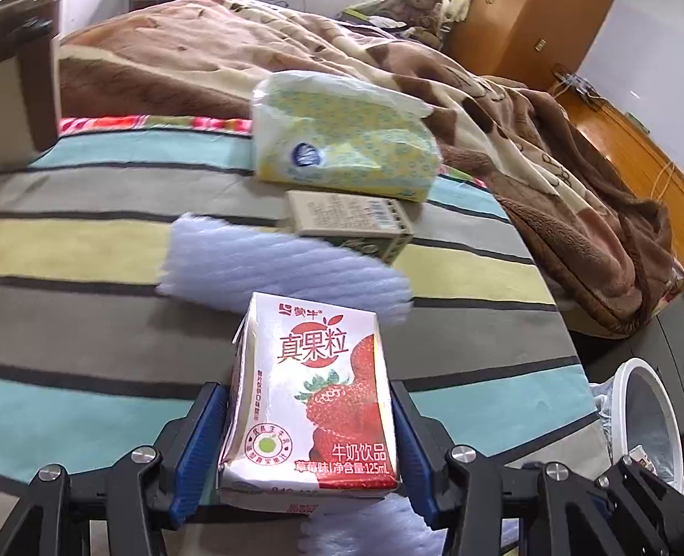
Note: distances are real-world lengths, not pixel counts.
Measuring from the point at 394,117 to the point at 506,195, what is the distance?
37.0 centimetres

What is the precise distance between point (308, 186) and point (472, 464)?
19.8cm

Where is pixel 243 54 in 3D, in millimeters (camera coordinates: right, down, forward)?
(-170, -424, 511)

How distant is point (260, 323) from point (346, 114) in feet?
0.586

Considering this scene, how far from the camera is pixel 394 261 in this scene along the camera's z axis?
215 mm

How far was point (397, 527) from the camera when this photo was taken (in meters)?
0.093

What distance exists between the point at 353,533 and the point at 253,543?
0.040 m

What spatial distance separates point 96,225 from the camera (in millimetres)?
154

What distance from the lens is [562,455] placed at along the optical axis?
6.57 inches

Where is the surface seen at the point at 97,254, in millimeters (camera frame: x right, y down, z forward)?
(-127, -14, 144)

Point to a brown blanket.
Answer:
(473, 97)

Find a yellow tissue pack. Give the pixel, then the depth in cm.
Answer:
(347, 147), 22.7 cm

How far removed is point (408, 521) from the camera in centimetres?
9.6

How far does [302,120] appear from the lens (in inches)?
8.34

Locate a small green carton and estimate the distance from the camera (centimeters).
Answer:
[353, 223], 17.5 centimeters

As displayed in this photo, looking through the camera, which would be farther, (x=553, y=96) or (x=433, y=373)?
(x=553, y=96)

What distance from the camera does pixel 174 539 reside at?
0.277 feet

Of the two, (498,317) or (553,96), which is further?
(553,96)

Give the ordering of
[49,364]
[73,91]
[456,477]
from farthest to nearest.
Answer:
[73,91] > [49,364] > [456,477]

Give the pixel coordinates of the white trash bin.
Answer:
[648,426]

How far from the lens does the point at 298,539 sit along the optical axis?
0.330 feet
